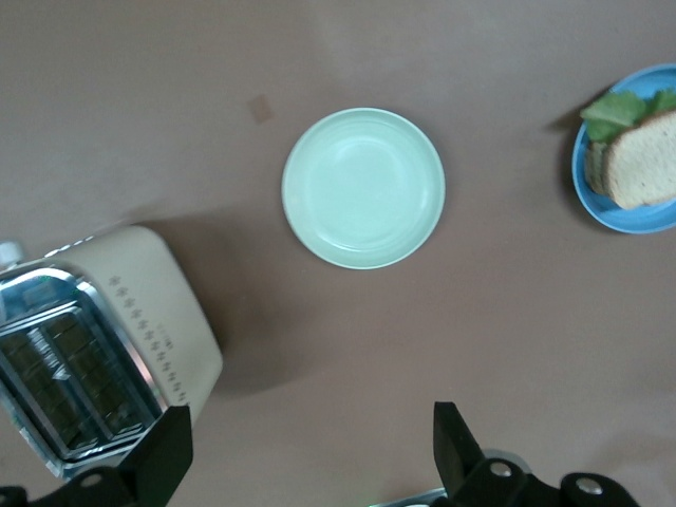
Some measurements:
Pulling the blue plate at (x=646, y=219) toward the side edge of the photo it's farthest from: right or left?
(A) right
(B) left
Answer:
B
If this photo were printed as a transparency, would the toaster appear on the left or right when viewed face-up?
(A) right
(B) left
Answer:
B
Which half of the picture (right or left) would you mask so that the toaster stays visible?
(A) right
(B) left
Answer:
A
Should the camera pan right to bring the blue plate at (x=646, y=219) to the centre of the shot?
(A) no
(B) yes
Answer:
B
